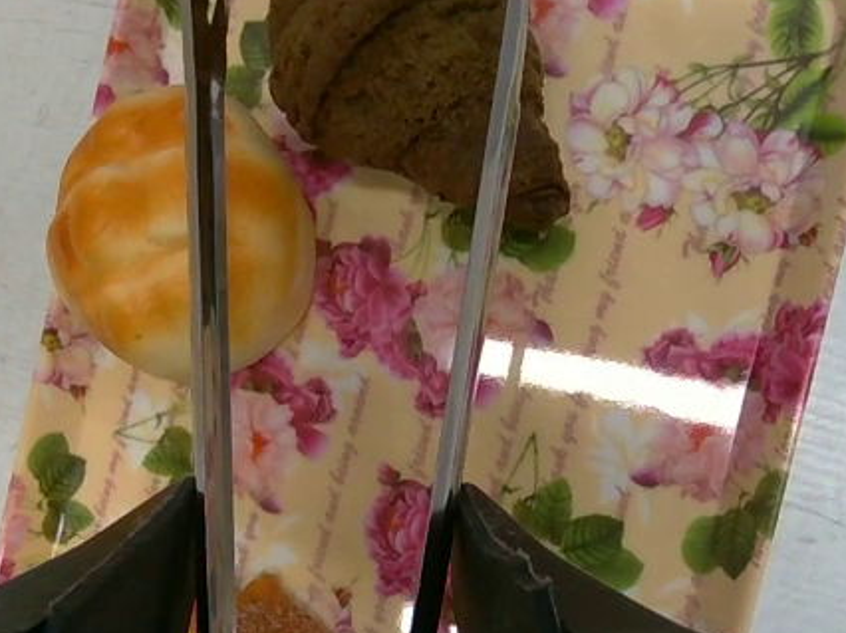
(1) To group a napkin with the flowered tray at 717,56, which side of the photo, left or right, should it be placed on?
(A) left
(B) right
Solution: B
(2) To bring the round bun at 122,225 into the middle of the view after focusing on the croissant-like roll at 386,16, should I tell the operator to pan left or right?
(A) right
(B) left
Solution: B
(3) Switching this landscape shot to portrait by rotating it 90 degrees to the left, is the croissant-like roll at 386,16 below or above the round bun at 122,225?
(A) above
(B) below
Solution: A
